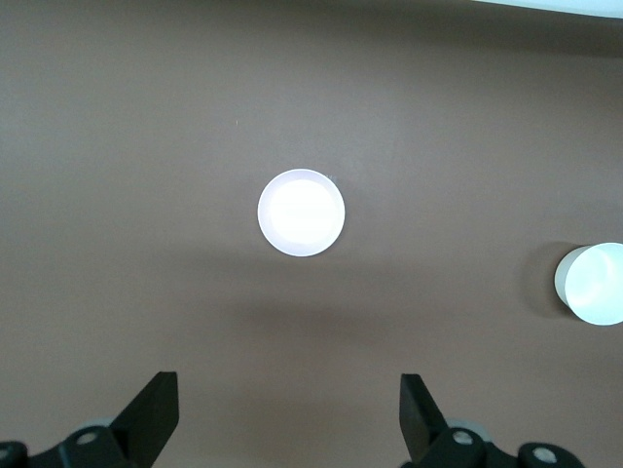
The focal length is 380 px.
[request] What's the z-distance of pixel (358, 204) from the camera?
A. 18.9 cm
B. 95.7 cm
C. 32.5 cm
D. 55.8 cm
[reply] D
[request] How far away from the viewer does pixel (329, 338) sit?
A. 243.3 cm
B. 118.8 cm
C. 58.0 cm
[reply] C
[request] What distance is there between pixel (593, 372) and pixel (358, 204)?
A. 45.2 cm
B. 74.1 cm
[reply] A
